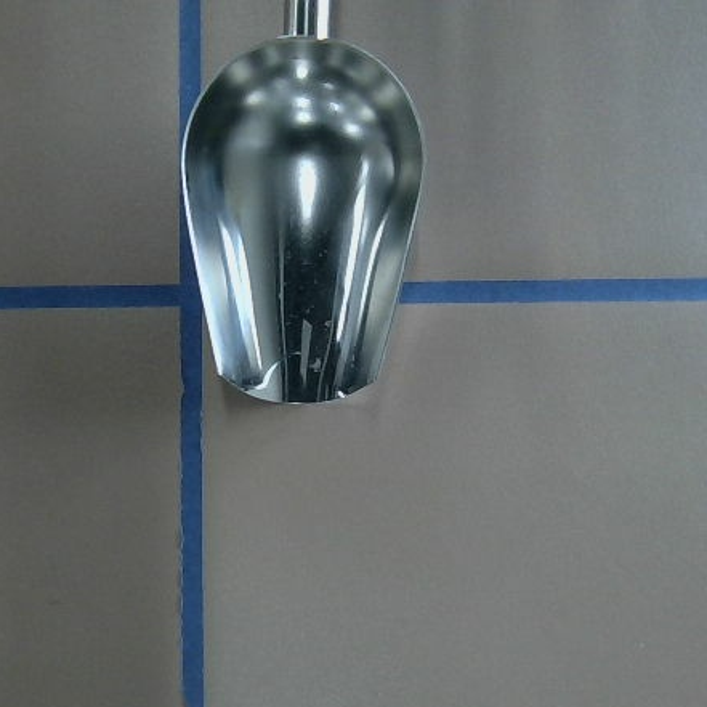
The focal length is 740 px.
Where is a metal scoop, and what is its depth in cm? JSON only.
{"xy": [302, 223], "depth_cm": 30.4}
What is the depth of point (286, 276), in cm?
30.8
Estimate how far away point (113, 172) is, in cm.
33.7
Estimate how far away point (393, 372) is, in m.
0.336
